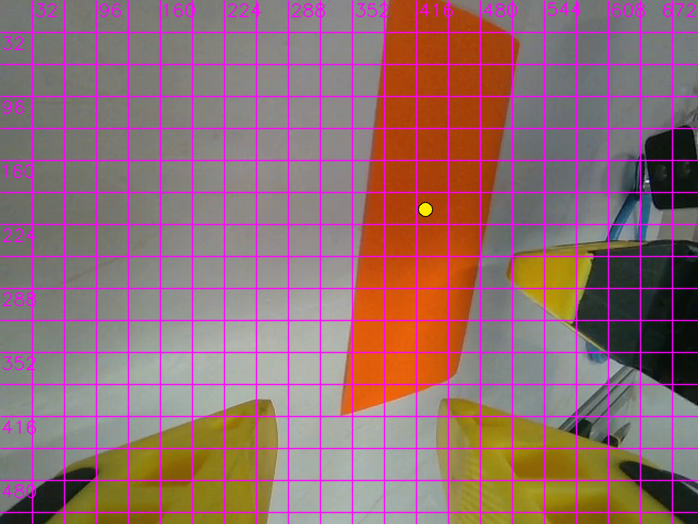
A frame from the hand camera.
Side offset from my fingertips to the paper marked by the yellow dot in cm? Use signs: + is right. 3.7
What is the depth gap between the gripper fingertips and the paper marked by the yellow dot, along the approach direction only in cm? 14.1
